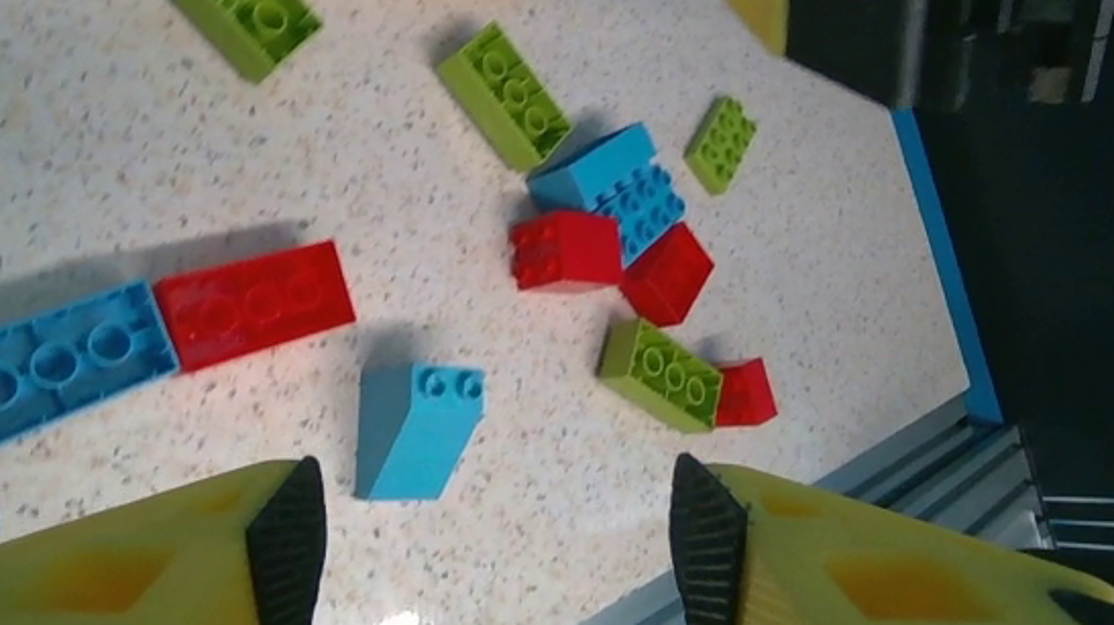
What's the minimum gripper opening that fits around the blue brick, in m? Digits only. 0.043
